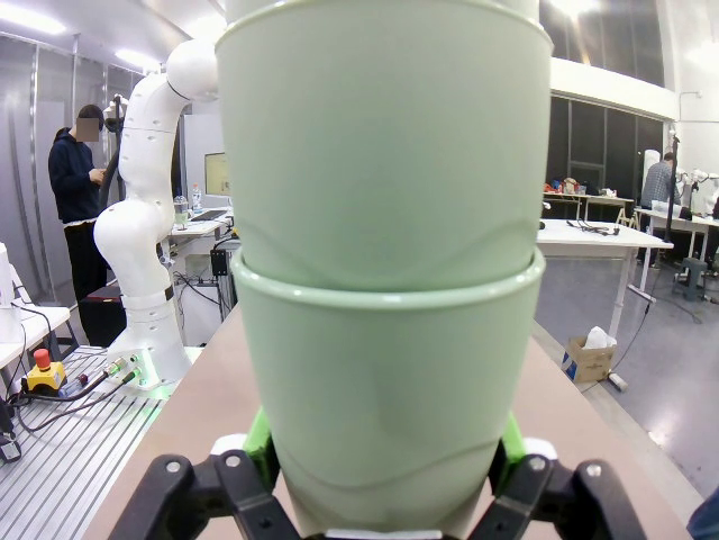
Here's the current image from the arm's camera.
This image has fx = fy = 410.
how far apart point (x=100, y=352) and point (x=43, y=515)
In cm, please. approx. 57.9 centimeters
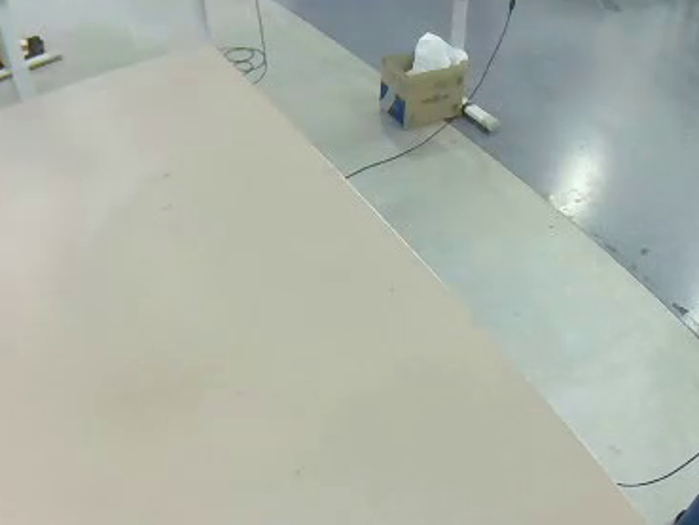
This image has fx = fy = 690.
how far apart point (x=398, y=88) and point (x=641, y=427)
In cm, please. approx. 141.0 centimeters
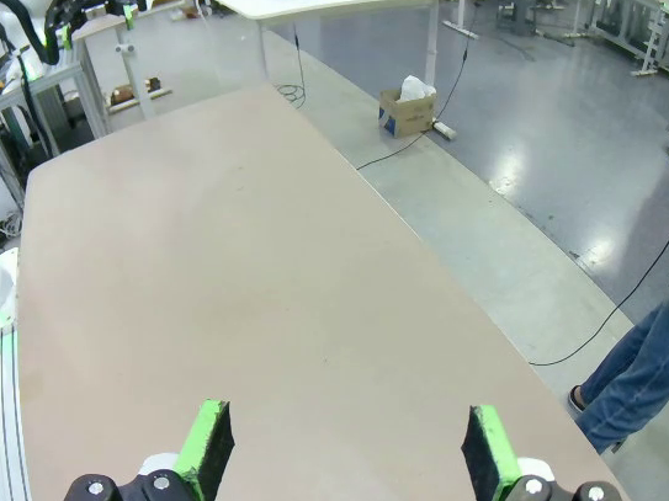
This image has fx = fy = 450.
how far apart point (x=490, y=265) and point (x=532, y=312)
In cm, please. approx. 28.1 centimeters
